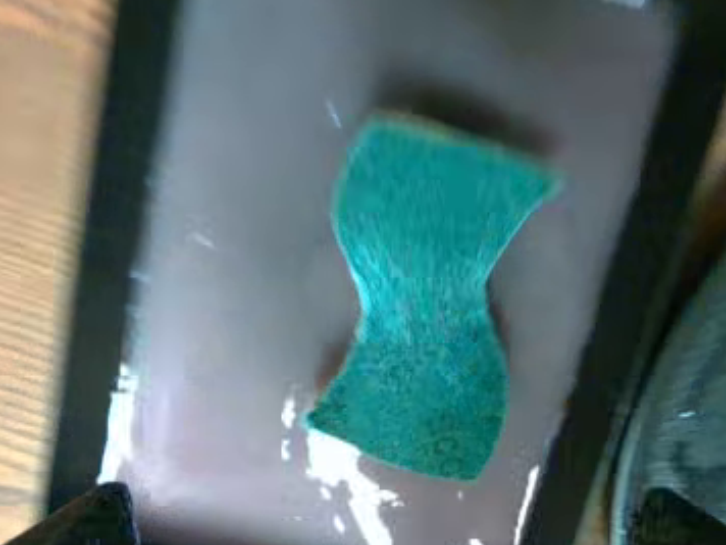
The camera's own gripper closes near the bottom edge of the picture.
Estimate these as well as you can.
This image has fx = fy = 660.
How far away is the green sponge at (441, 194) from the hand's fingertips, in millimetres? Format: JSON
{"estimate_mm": 141}
